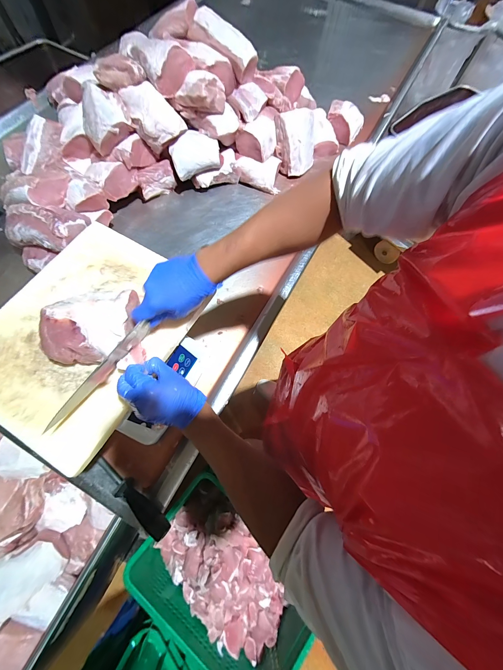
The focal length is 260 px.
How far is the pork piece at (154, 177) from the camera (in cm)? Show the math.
Opposite edges: (138, 186), (173, 173)
Actual size ≈ 11.2 cm
Apparent size = √((173 - 138)² + (186 - 173)²) = 37 px
Distance from the camera = focal length × actual size / apparent size = 260 × 11.2 / 37 = 78.7 cm
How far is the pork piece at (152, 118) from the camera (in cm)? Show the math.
Opposite edges: (122, 88), (171, 142)
Actual size ≈ 19.6 cm
Apparent size = √((171 - 122)² + (142 - 88)²) = 73 px
Distance from the camera = focal length × actual size / apparent size = 260 × 19.6 / 73 = 69.8 cm
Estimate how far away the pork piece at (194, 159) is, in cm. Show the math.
Opposite edges: (172, 161), (218, 143)
Actual size ≈ 14.5 cm
Apparent size = √((218 - 172)² + (161 - 143)²) = 49 px
Distance from the camera = focal length × actual size / apparent size = 260 × 14.5 / 49 = 76.9 cm
